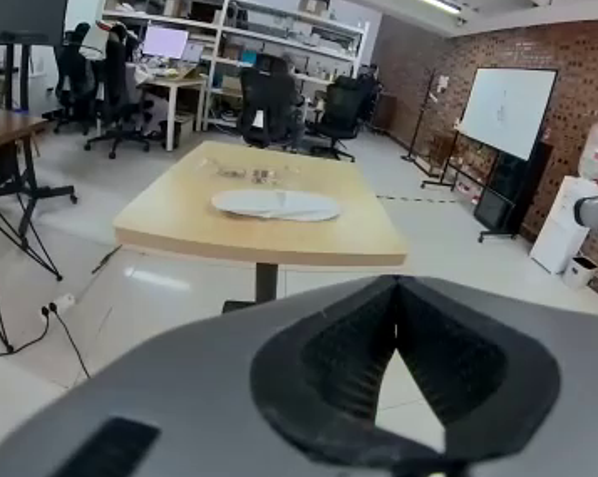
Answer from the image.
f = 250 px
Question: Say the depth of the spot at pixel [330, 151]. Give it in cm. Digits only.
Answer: 321.2

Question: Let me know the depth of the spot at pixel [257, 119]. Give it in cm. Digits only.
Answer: 223.2

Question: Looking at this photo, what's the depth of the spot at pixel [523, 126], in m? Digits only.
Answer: 1.487

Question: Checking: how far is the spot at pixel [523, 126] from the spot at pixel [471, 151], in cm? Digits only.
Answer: 80.9

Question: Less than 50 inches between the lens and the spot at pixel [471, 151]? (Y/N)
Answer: N

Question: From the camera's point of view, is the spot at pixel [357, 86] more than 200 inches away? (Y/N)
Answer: N

